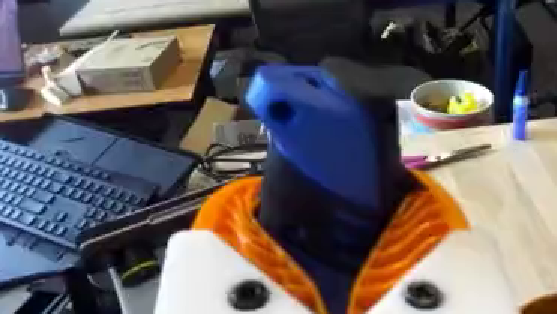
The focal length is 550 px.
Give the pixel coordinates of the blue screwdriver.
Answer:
[322,160]

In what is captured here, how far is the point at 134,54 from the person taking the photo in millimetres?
1689

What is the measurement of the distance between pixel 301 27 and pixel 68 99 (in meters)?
0.961

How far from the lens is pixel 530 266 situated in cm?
63.6

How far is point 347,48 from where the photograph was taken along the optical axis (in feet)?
7.363

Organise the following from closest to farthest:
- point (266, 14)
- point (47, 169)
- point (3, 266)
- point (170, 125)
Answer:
1. point (3, 266)
2. point (47, 169)
3. point (170, 125)
4. point (266, 14)

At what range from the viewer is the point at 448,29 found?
9.645 feet

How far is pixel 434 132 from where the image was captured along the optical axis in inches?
39.85

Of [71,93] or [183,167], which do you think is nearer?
[183,167]

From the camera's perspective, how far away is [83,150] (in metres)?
0.962

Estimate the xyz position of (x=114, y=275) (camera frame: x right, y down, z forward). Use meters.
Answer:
(-0.083, 0.061, 0.294)

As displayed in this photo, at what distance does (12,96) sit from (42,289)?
1.505 m

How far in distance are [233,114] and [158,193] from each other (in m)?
0.560

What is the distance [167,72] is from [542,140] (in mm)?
1150

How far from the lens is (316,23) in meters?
2.226

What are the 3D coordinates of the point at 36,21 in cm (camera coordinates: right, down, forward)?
(-136.6, -77.3, 323.6)

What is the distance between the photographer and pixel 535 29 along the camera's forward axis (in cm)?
357.5

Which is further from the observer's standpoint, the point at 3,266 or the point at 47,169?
the point at 47,169
